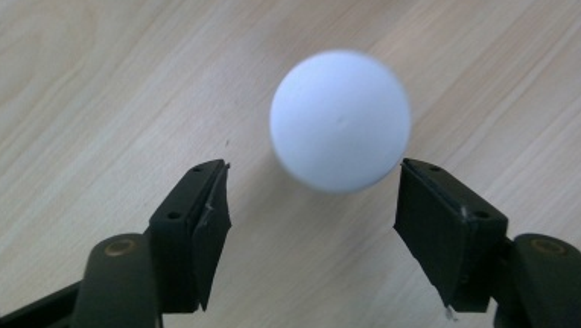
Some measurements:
* **lens-to-spot at pixel x=566, y=104 distance:** 159 millimeters
* **closer one (the spot at pixel x=490, y=287, the spot at pixel x=289, y=37):** the spot at pixel x=490, y=287
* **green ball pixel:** not in this picture
* **distance from camera to the white ball:** 93 millimeters
